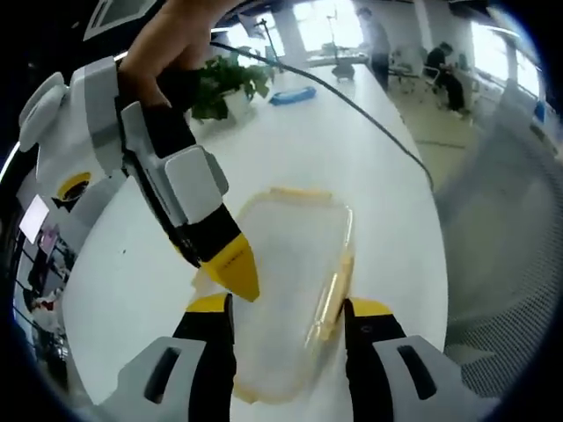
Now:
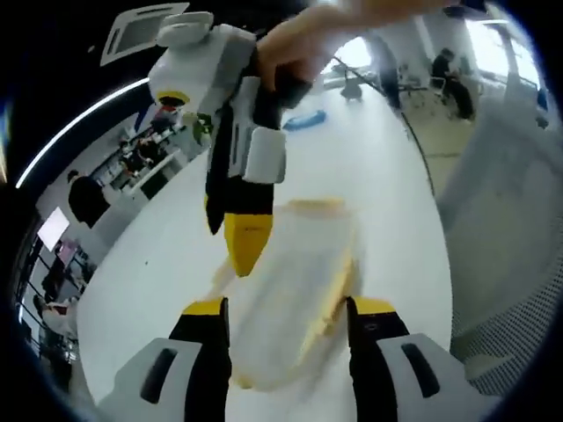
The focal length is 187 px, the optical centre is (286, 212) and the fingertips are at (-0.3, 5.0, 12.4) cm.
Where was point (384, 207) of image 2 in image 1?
[380, 200]
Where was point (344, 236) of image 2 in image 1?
[338, 231]
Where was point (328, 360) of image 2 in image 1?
[328, 362]
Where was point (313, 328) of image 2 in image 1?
[316, 333]
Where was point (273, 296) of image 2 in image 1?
[265, 296]
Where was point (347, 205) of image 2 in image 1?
[339, 195]
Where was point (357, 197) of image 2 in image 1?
[349, 185]
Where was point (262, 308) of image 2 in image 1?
[255, 309]
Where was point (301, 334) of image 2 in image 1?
[303, 339]
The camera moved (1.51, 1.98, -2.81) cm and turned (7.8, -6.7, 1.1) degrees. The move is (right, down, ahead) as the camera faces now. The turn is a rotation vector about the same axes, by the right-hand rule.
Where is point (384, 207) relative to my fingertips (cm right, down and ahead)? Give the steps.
In image 1: (380, 200)
Lens distortion: small
Without the rotation = (380, 200) rotated by (-7.8, 6.7, -1.1) degrees = (409, 223)
Parallax in x = 409 - 384 = 25 px
Pixels from centre = 409 - 286 = 123 px
Depth = (focal length * move right - pixels from centre * move ahead) / parallax = (187 * 1.51 - 123 * (-2.81)) / 25 = (282.37 - (-345.63)) / 25 = 628 / 25 = 25.1 cm
Right of the camera: about 14.5 cm
Down from the camera: about -0.7 cm
From the fingertips = (right, down, depth) - fingertips = (14.5, -0.7, 25.1) - (-0.3, 5.0, 12.4) = (14.8, -5.7, 12.7) cm
Between the fingers? no
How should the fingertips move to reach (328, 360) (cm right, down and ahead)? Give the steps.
In image 1: (328, 362)
Lens distortion: too large to triangulate
Estimated depth: about 14.2 cm
Right of the camera: about 4.2 cm
Down from the camera: about 14.9 cm
From the fingertips = (right, down, depth) - fingertips = (4.2, 14.9, 14.2) - (-0.3, 5.0, 12.4) = (4.5, 9.9, 1.8) cm
Between the fingers? no
